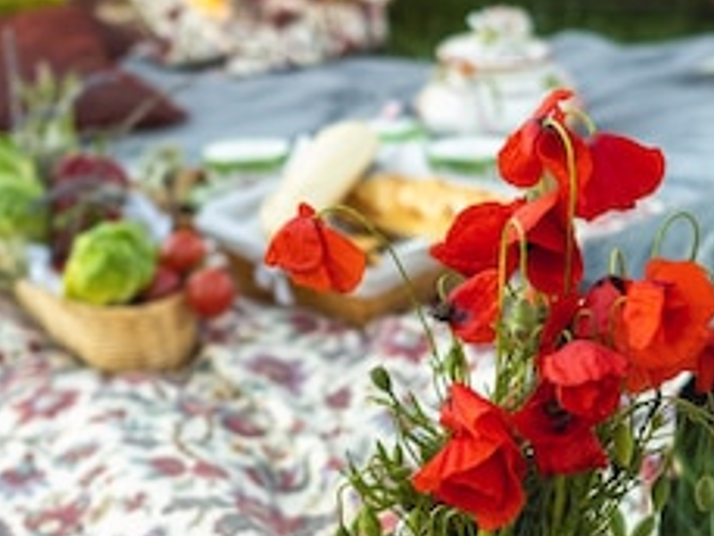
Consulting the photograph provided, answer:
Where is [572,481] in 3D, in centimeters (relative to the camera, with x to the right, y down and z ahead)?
(17, 17, 144)

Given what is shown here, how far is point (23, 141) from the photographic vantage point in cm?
296

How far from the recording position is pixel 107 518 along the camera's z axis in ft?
7.24

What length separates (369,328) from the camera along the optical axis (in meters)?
2.74

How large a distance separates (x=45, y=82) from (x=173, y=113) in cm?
114

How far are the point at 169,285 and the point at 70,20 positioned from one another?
1.81 metres

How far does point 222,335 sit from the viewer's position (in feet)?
9.13

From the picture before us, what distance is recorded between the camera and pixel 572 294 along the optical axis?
141cm

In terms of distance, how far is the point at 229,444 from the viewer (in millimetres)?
2421

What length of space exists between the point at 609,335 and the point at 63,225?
1.58 meters

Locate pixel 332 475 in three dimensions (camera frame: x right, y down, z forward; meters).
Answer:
(-0.03, 0.27, 2.30)

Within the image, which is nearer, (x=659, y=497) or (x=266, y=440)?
(x=659, y=497)

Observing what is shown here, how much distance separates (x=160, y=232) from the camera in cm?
283

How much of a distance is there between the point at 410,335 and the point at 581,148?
1.34 meters

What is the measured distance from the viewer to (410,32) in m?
5.00

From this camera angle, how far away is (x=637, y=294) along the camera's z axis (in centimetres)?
129

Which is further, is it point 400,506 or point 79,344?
point 79,344

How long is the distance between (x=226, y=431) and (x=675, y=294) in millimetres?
1254

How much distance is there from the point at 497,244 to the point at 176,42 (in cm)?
333

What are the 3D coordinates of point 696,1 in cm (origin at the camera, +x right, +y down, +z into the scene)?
(98, -77, 521)

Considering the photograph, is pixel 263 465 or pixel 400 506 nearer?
pixel 400 506
